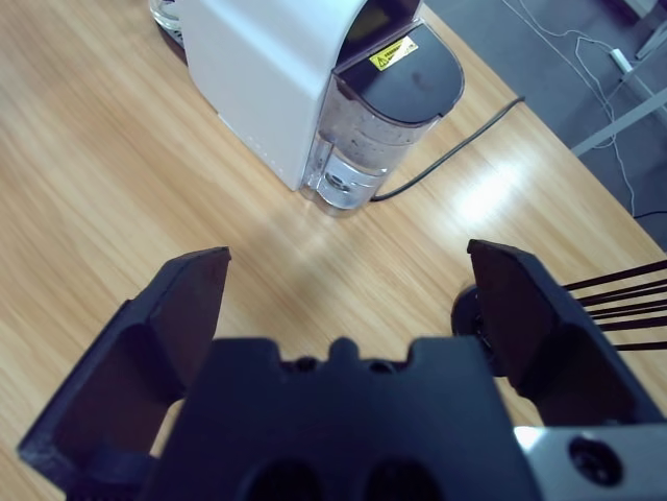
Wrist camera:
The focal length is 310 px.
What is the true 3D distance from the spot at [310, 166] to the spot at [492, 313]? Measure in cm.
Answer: 24.8 centimeters
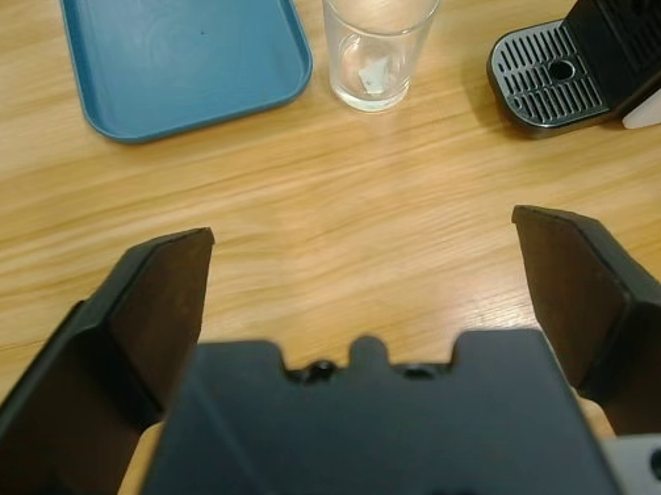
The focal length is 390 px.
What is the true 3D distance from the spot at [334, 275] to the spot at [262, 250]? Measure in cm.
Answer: 5.4 centimeters
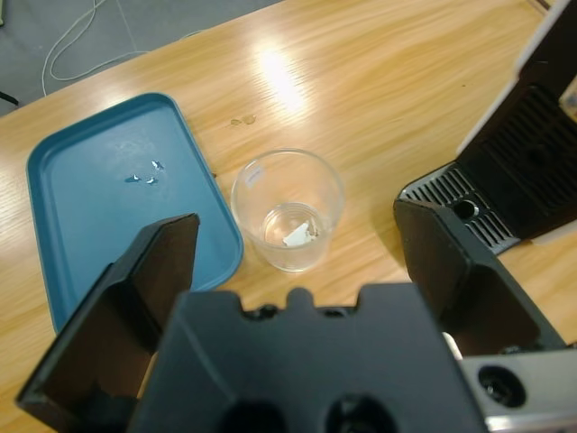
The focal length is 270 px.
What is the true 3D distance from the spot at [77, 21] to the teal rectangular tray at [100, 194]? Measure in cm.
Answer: 213.1 centimeters
